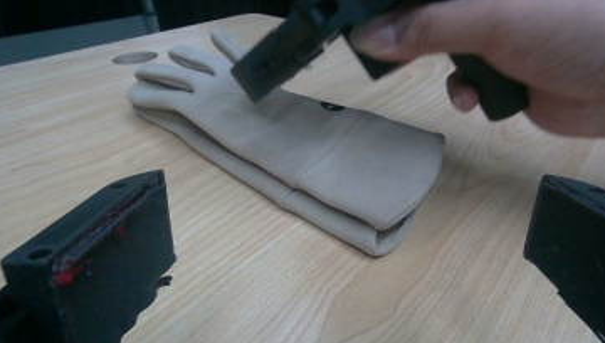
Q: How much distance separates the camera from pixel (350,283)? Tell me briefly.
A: The camera sees pixel (350,283) at a depth of 6.3 in.
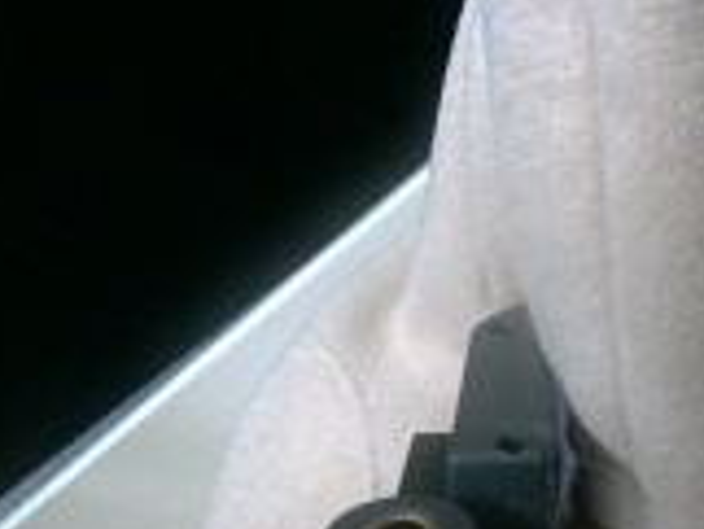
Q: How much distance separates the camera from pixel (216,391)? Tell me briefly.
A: The camera sees pixel (216,391) at a depth of 9.7 in.
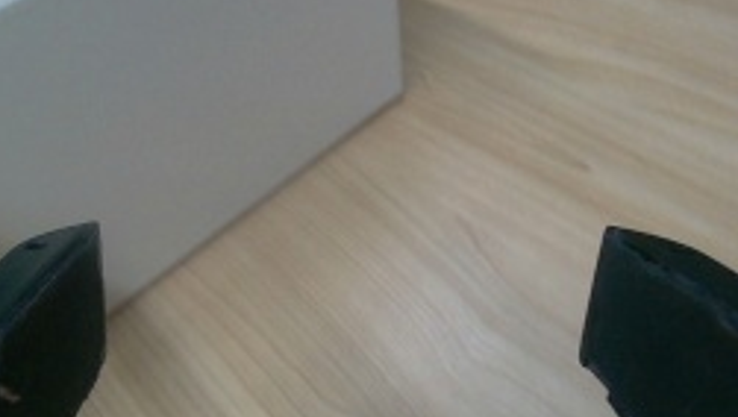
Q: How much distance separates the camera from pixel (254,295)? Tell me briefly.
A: The camera sees pixel (254,295) at a depth of 10.6 in.
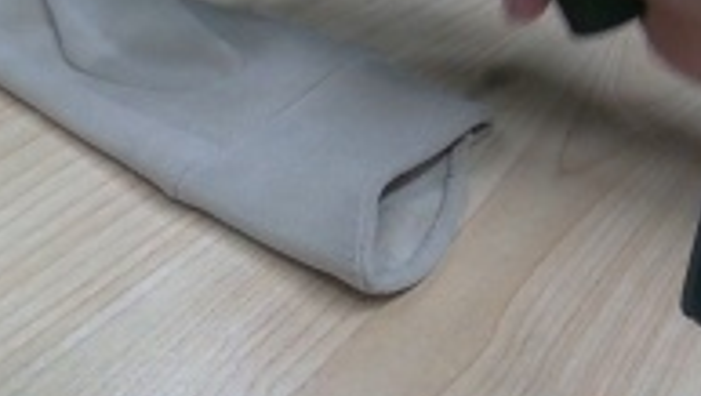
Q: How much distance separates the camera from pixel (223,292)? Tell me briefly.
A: The camera sees pixel (223,292) at a depth of 7.0 in.
